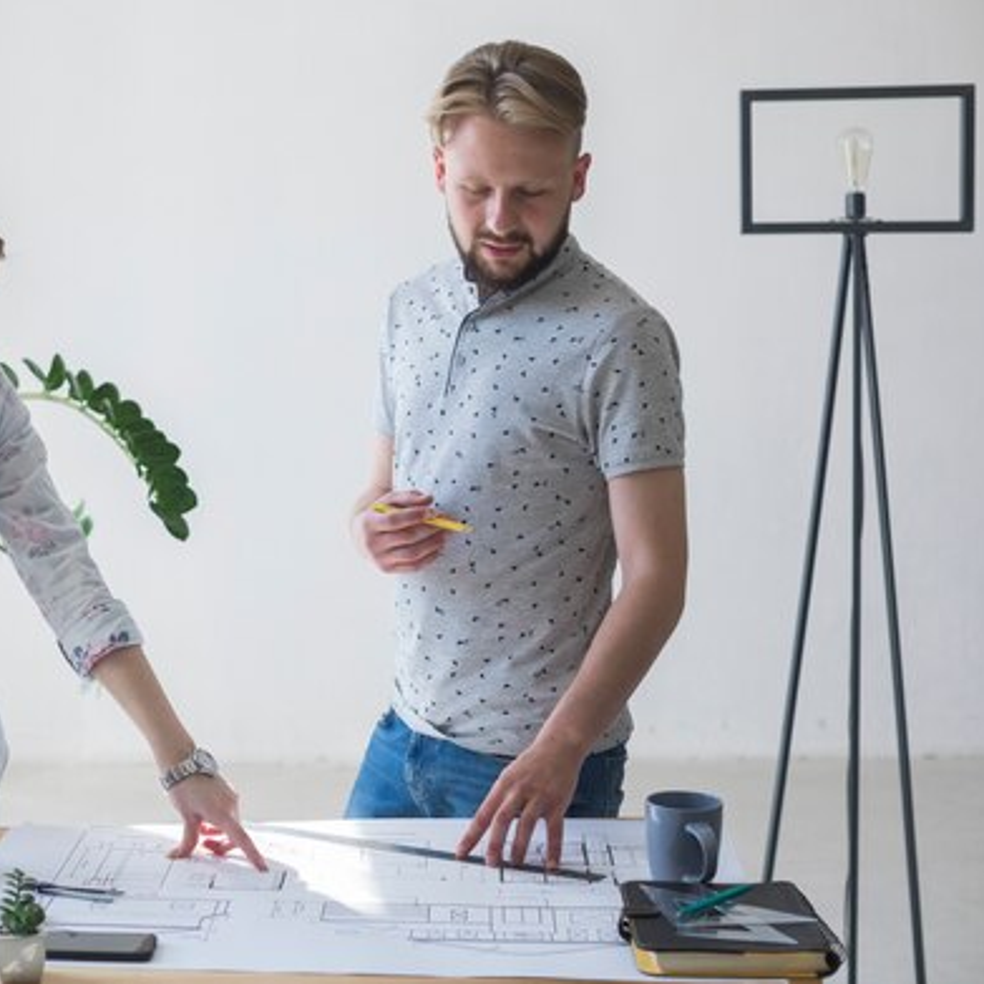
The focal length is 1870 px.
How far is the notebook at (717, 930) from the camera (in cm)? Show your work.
Opposite edges: (618, 928), (834, 933)
True size across the line of sight ≈ 19.8 cm
Apparent size = √((834 - 618)² + (933 - 928)²) = 216 px
Depth = focal length × true size / apparent size = 1870 × 19.8 / 216 = 171.4 cm
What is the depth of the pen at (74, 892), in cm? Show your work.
Opposite edges: (26, 885), (123, 895)
True size across the line of sight ≈ 10.2 cm
Apparent size = √((123 - 26)² + (895 - 885)²) = 98 px
Depth = focal length × true size / apparent size = 1870 × 10.2 / 98 = 194.6 cm
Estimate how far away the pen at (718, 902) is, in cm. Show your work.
Opposite edges: (679, 916), (752, 885)
True size across the line of sight ≈ 7.6 cm
Apparent size = √((752 - 679)² + (916 - 885)²) = 79 px
Depth = focal length × true size / apparent size = 1870 × 7.6 / 79 = 179.9 cm
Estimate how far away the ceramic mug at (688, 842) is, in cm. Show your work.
Opposite edges: (684, 790), (684, 883)
True size across the line of sight ≈ 9.5 cm
Apparent size = 883 - 790 = 93 px
Depth = focal length × true size / apparent size = 1870 × 9.5 / 93 = 191.0 cm
